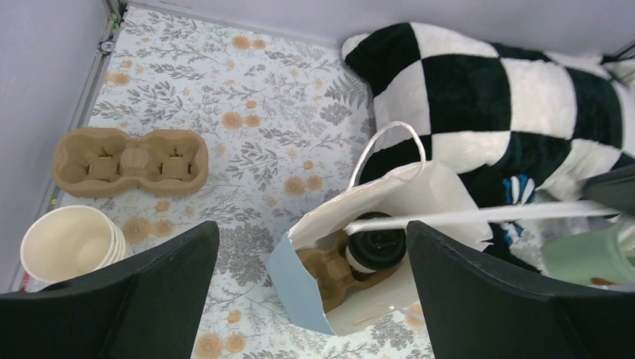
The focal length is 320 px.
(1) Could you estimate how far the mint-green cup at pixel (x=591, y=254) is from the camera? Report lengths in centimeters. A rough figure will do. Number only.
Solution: 61
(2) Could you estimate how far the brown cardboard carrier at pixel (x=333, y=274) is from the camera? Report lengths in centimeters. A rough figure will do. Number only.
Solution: 53
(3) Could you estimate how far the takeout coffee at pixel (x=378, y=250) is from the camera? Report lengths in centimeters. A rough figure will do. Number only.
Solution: 46
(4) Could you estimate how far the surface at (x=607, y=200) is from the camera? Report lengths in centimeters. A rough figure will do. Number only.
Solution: 21
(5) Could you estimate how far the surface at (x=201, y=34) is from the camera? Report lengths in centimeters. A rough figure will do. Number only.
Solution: 70
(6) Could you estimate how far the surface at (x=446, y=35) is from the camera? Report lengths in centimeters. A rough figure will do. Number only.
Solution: 63
